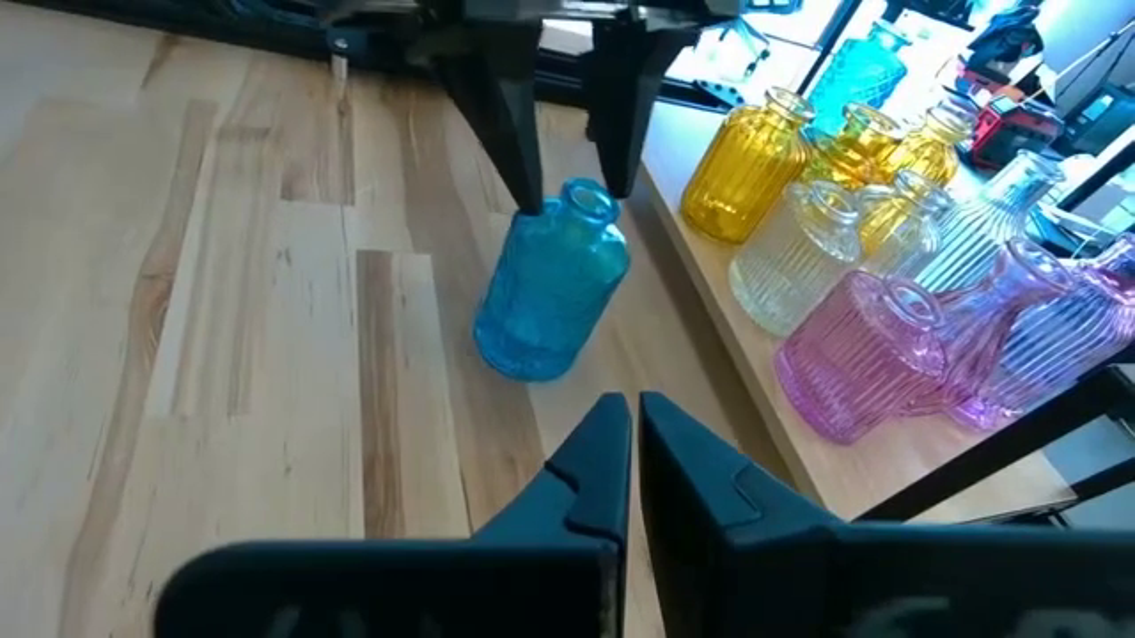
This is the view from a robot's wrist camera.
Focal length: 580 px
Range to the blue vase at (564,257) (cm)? 26.8 cm.
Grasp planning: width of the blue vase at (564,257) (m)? 0.057 m.
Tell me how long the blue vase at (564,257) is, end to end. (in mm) 109 mm.
